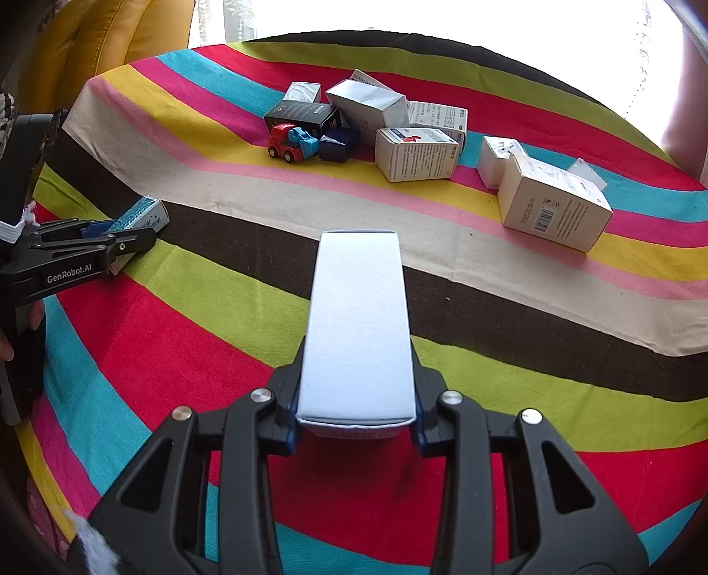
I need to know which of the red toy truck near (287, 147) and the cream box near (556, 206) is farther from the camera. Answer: That would be the red toy truck.
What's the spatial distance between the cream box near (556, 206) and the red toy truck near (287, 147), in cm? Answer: They're about 22.4 centimetres apart.
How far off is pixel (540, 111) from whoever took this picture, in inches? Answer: The camera is 8.5 inches from pixel (540, 111).
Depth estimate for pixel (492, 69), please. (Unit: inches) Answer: Pixel (492, 69) sits about 8.7 inches away.
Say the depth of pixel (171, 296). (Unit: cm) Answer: Approximately 13.3 centimetres.
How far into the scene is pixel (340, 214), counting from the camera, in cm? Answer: Roughly 18.6 centimetres.
